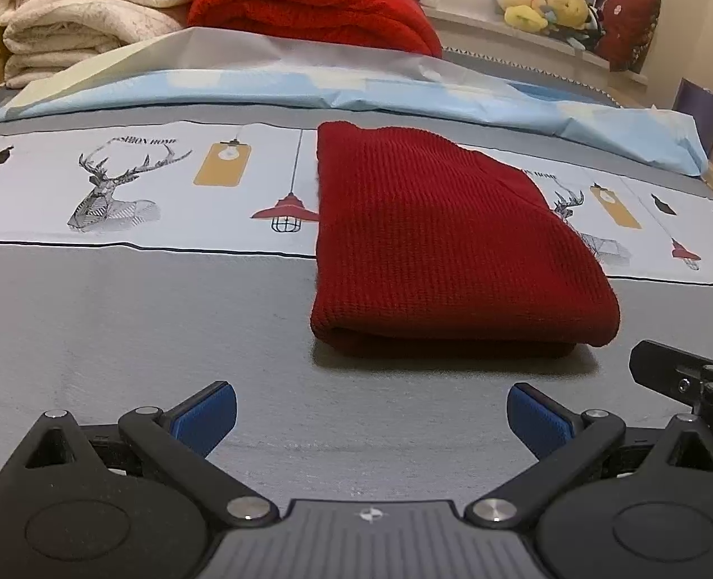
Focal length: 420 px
<question>Give me the depth of the surface at <405, 274>.</question>
<answer>Approximately 0.312 meters.</answer>
<question>Between the surface at <275, 152> and the surface at <150, 274>, what's closest to the camera?</question>
<answer>The surface at <150, 274>.</answer>
<question>Let me know whether the dark red knitted garment at <442, 240> is farther from the camera than 0.8 meters. (Use None if it's out of view.)</question>
<answer>No.</answer>
